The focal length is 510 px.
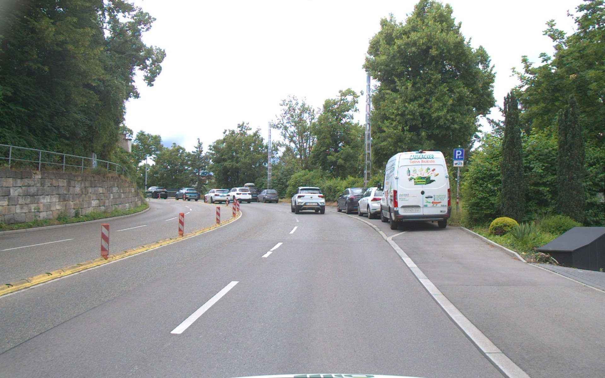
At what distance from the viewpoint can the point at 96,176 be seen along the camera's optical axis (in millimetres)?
25228

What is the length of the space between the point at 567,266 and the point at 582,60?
11.8m

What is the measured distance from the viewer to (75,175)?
22.7m

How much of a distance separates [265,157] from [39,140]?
4494 centimetres

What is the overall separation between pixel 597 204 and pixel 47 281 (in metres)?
15.7

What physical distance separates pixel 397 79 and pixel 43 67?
21.8 meters

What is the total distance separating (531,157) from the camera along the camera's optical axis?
15.4 m

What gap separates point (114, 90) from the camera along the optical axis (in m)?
28.1

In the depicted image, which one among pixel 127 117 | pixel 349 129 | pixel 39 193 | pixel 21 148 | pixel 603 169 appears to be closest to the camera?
pixel 603 169

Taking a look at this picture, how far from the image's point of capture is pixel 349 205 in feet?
95.6

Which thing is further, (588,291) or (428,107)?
(428,107)

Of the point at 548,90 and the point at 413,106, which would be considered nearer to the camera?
the point at 548,90

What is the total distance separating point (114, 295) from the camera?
278 inches

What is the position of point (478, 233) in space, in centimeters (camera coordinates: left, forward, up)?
(-504, 1495, -134)

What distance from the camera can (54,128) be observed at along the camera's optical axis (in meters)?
24.6

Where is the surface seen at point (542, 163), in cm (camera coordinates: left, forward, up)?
(-715, 1547, 67)

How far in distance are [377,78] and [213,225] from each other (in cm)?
1984

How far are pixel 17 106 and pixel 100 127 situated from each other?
731 centimetres

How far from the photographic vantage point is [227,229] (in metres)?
18.9

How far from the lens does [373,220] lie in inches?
894

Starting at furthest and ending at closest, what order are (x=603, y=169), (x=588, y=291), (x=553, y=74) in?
(x=553, y=74)
(x=603, y=169)
(x=588, y=291)

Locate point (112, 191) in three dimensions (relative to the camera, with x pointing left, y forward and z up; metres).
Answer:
(10.54, 27.47, -0.30)
